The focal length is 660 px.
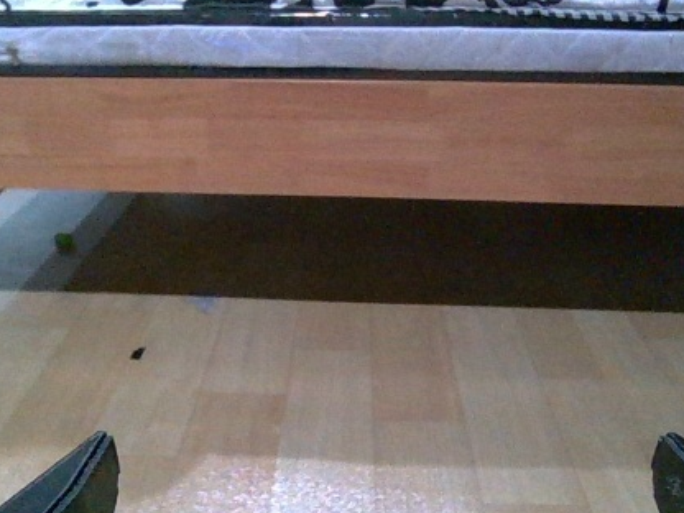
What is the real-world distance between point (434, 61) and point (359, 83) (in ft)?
0.35

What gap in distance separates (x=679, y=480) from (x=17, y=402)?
100.4cm

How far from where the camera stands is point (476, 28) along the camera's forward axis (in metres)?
0.91

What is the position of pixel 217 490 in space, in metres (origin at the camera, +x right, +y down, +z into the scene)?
(-0.154, 0.290, 0.785)

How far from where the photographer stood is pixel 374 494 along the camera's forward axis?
0.79 m

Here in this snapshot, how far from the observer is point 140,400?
93.8 centimetres

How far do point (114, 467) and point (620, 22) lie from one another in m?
0.98

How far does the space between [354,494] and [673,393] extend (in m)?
0.52

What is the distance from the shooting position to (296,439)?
869mm

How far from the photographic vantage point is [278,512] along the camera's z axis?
0.76m

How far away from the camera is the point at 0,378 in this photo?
0.98 m

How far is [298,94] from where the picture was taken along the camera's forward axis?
3.034 ft

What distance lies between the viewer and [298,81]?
3.020 ft

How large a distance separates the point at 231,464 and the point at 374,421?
8.18 inches

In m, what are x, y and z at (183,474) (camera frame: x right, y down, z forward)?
(-0.202, 0.278, 0.809)

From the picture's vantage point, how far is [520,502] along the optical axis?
0.78 meters

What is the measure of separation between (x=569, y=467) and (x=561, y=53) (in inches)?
21.71

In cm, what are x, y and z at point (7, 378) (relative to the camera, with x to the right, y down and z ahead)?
(-51.4, 18.8, 97.7)
